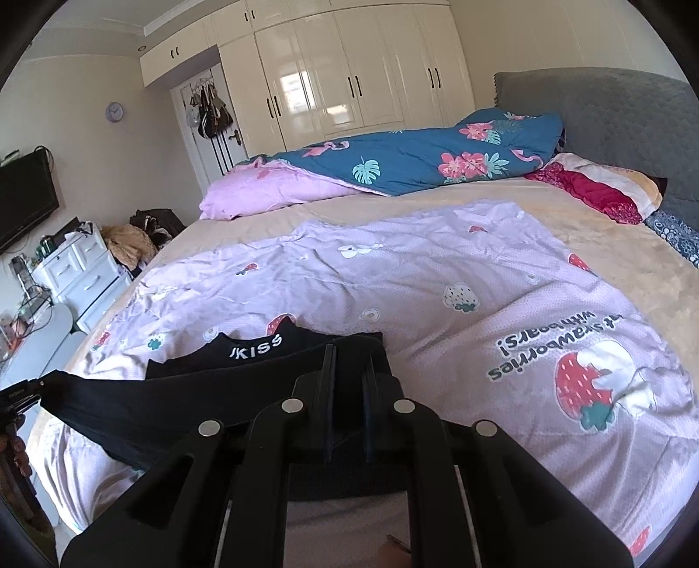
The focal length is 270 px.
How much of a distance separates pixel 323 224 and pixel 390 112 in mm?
2193

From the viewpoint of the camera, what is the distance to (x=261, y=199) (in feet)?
3.81

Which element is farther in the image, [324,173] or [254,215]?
[254,215]

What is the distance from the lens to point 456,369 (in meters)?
0.30

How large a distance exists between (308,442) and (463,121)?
5.570 ft

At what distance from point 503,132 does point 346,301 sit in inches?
40.73

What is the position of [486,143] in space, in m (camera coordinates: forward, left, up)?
(0.855, -0.557, 0.572)

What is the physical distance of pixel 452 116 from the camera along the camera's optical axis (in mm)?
2203

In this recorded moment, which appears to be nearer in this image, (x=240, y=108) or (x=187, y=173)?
(x=240, y=108)

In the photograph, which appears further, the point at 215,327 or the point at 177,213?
the point at 177,213

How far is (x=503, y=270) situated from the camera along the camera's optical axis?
1.414 ft

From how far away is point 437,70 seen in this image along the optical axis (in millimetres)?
1904

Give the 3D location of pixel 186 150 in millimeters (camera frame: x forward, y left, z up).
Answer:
(2733, 2123, 1804)

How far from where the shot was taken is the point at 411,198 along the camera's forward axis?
89.4cm

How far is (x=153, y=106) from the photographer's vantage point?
1.96m

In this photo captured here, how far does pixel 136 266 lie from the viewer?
4.628 ft

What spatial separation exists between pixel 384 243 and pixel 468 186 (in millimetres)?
573
